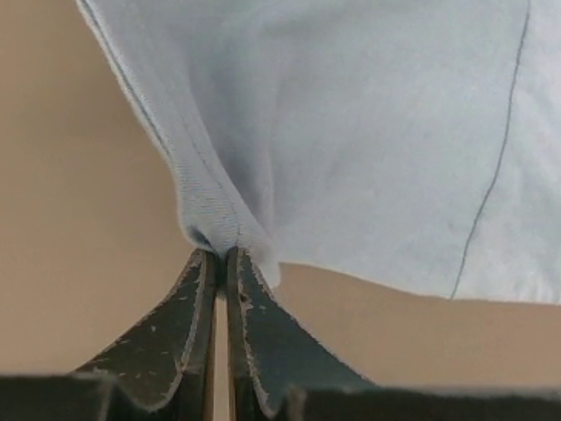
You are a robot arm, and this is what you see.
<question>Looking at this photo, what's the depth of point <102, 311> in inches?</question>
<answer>9.4in, roughly.</answer>
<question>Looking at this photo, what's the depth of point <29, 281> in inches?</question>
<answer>8.8in, roughly.</answer>
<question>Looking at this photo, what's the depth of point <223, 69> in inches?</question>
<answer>7.9in, roughly.</answer>
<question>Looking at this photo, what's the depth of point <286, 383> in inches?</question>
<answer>2.9in, roughly.</answer>
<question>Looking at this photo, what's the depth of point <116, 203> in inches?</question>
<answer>8.5in, roughly.</answer>
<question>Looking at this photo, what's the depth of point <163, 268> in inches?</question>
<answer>9.3in, roughly.</answer>
